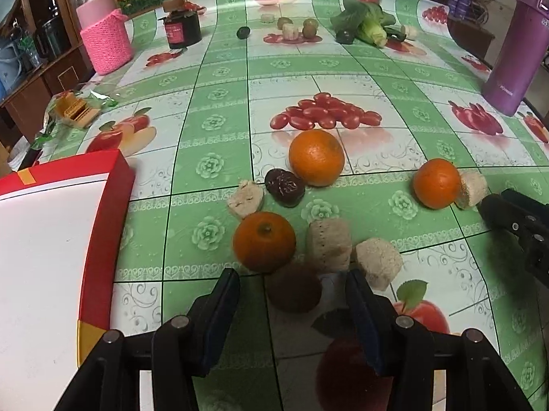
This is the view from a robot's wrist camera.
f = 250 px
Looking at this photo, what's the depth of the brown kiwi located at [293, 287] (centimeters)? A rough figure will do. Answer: Somewhere near 11 cm.
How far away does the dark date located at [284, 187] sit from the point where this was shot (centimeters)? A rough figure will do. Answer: The depth is 14 cm.
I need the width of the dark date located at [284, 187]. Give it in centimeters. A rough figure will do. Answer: Somewhere near 2 cm.
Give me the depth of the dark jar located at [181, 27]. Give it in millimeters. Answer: 271 mm.
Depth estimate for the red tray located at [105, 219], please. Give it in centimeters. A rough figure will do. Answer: Its depth is about 12 cm.
